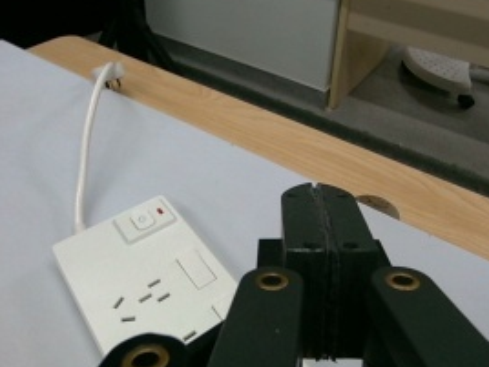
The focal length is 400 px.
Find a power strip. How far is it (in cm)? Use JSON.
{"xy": [141, 278], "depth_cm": 25.1}
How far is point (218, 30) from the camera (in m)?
1.604
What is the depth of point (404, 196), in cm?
37.9
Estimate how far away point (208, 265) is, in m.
0.259
